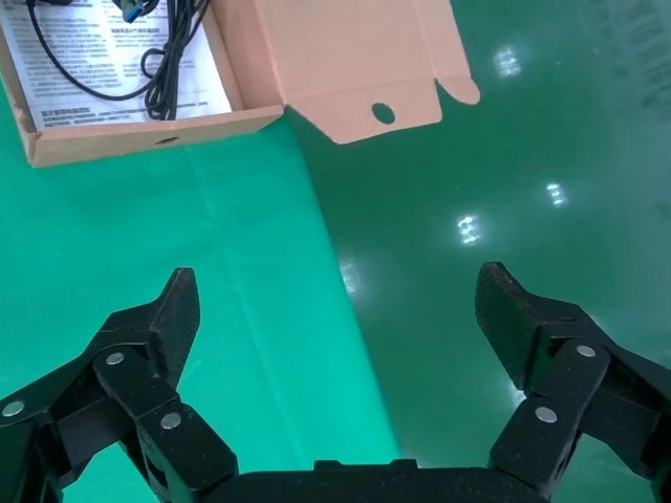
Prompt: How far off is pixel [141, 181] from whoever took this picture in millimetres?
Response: 328

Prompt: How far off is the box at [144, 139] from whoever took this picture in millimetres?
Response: 305

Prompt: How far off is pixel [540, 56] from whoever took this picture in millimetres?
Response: 693

